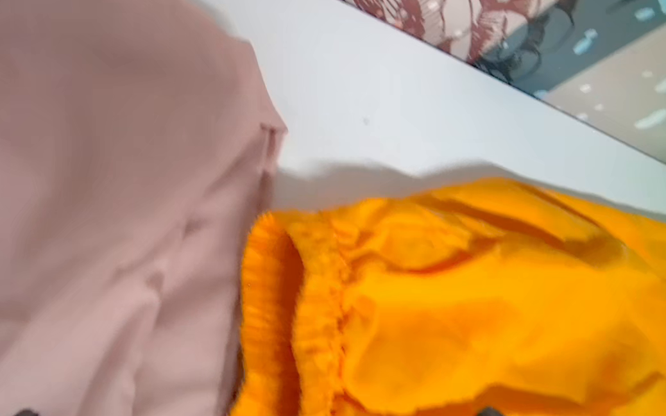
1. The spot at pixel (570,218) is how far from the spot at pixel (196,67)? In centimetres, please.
30 centimetres
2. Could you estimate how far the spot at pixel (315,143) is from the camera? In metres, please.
0.29 metres
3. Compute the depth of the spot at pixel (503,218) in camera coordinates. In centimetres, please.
33 centimetres
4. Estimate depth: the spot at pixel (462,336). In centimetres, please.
30 centimetres
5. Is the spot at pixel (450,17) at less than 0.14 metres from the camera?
no
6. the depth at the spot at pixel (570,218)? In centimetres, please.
36 centimetres
